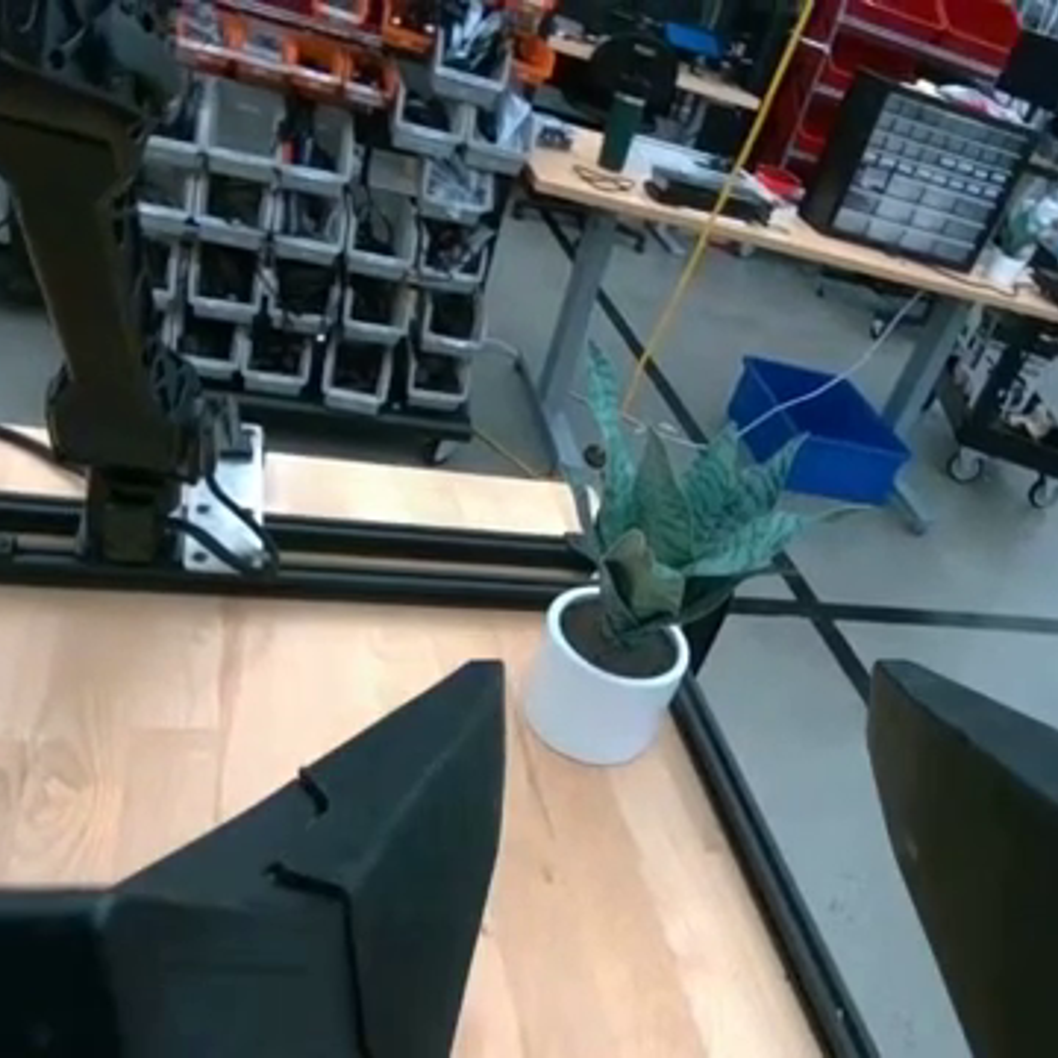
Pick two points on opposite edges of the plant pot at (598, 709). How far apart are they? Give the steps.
Real span ≈ 8.7 cm
Opposite edges: (541, 651), (666, 710)
Span in the image = √((666 − 541)² + (710 − 651)²) = 138 px
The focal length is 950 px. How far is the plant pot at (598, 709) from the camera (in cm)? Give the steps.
Distance from the camera = focal length × real span ÷ span in the image = 950 × 8.7 ÷ 138 = 59.9 cm
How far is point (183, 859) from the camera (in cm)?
6.3
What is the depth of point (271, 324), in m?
2.17
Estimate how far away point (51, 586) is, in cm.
60.1
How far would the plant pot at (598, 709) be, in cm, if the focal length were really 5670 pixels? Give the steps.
Distance from the camera = focal length × real span ÷ span in the image = 5670 × 8.7 ÷ 138 = 357.5 cm
